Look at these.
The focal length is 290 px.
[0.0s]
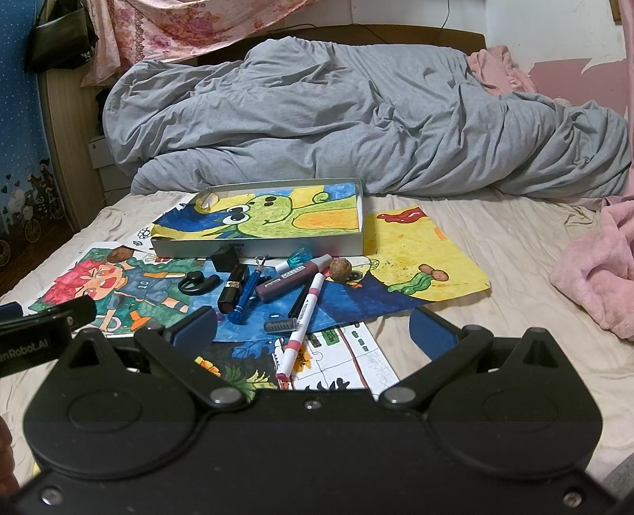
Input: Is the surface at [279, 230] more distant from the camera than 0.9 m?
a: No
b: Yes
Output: a
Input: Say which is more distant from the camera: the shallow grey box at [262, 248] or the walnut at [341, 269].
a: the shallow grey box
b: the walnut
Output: a
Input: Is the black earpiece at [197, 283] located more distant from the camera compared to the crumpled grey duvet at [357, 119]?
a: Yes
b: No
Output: b
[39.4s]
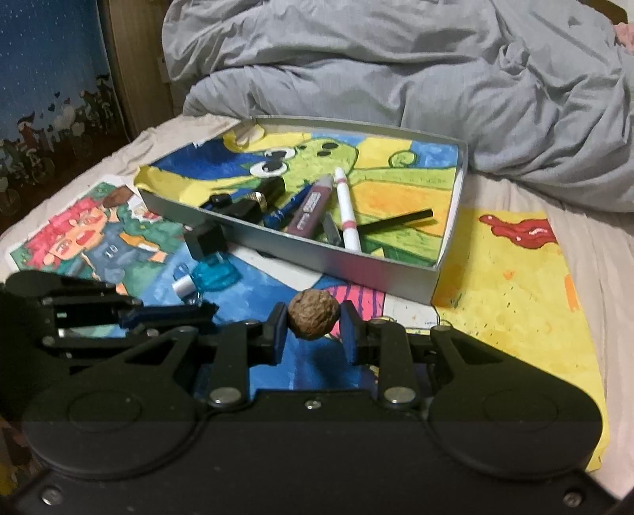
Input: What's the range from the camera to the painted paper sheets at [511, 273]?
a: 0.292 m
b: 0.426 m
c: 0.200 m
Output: c
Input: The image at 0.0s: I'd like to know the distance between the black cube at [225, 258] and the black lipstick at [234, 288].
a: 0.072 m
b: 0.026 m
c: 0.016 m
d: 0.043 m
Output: a
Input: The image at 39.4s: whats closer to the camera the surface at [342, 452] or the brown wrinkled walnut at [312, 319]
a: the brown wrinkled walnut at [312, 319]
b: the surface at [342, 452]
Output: b
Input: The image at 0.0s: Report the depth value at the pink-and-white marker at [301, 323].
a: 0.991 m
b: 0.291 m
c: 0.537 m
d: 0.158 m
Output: b
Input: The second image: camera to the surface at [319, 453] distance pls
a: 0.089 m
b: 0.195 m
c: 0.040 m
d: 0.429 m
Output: c
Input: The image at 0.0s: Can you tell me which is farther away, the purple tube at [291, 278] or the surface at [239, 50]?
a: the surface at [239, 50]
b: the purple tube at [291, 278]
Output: a
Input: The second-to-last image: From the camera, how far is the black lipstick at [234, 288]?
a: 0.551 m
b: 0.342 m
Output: b
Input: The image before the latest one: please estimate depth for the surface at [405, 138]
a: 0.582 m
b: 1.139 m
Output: a
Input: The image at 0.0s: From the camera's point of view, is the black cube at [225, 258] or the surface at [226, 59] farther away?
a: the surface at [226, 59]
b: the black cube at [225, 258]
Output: a
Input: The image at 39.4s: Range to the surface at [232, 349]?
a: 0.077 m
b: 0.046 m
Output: a
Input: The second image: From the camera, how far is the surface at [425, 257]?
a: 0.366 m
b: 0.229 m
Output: b
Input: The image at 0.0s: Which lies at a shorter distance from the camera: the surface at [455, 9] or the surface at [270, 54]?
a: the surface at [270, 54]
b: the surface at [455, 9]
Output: a
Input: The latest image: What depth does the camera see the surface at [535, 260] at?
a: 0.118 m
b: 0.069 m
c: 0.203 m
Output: c
